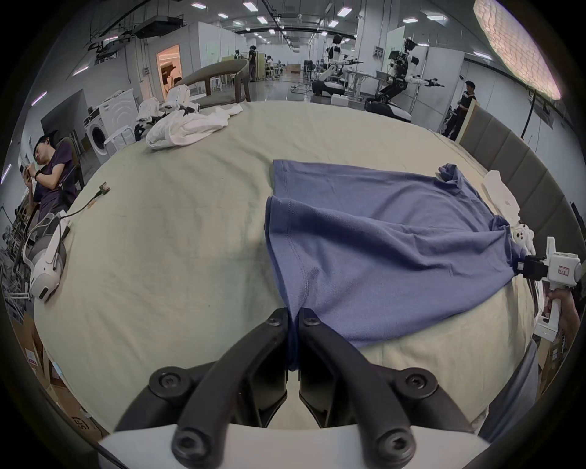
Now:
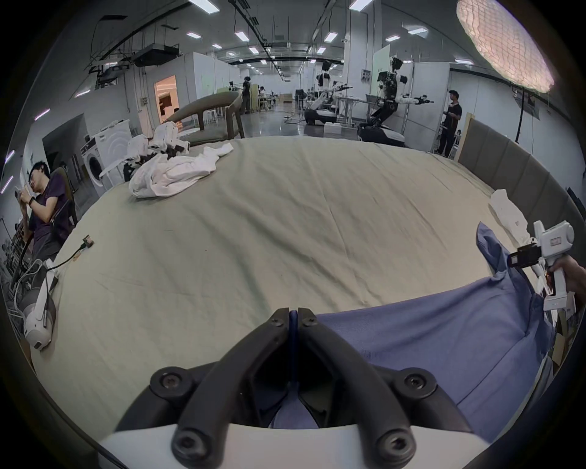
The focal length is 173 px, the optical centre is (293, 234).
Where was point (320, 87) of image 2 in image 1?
[330, 59]
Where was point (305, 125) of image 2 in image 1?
[312, 95]
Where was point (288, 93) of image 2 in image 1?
[296, 64]
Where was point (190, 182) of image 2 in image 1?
[205, 134]
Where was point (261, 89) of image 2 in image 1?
[268, 58]
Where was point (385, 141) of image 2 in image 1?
[390, 115]
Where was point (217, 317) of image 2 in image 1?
[232, 221]
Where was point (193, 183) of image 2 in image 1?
[207, 135]
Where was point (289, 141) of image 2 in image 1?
[296, 105]
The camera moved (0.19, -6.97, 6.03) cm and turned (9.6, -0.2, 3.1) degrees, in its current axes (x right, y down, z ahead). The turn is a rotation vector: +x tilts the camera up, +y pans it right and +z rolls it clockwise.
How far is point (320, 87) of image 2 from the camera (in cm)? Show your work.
Match in image 1: (330, 59)
Lens distortion: too large to triangulate
Depth by eye ≈ 273.6 cm
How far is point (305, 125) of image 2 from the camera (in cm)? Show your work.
Match in image 1: (312, 95)
Lens distortion: too large to triangulate
Depth by eye ≈ 340.5 cm
